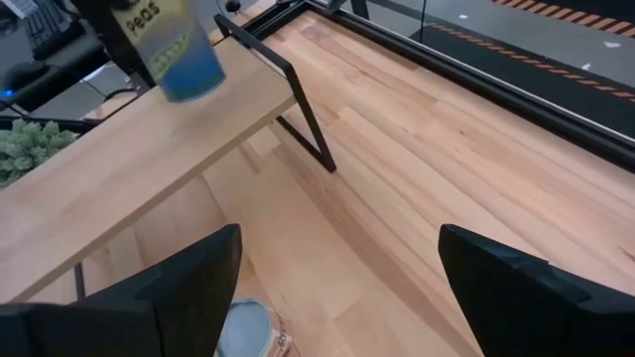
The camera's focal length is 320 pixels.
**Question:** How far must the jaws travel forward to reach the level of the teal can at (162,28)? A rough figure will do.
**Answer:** Roughly 21 centimetres.

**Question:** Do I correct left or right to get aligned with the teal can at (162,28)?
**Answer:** My answer: left.

